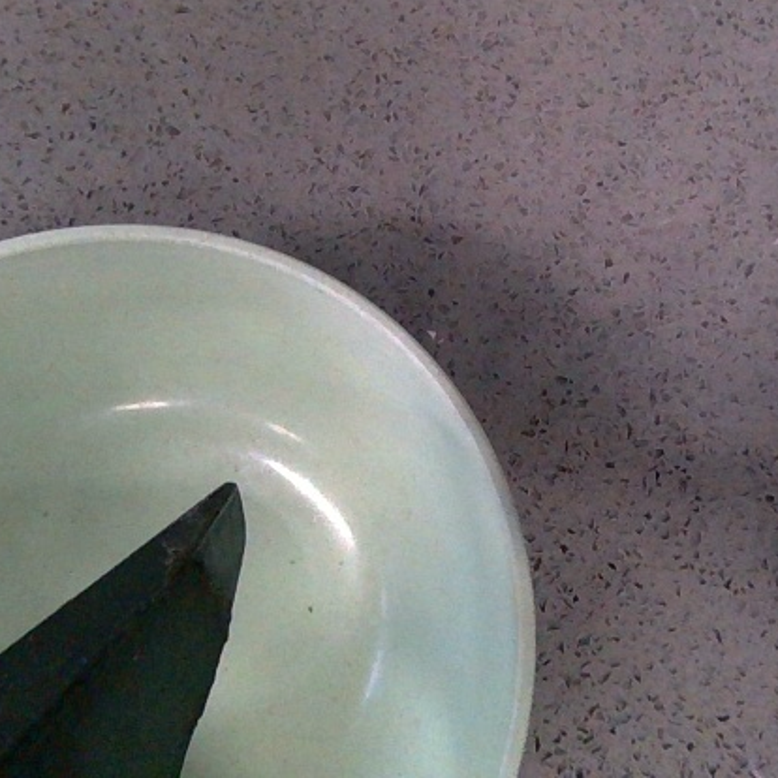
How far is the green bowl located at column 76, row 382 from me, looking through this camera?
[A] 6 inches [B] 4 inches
[A]
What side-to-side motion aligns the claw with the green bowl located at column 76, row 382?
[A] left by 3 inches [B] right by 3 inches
[A]
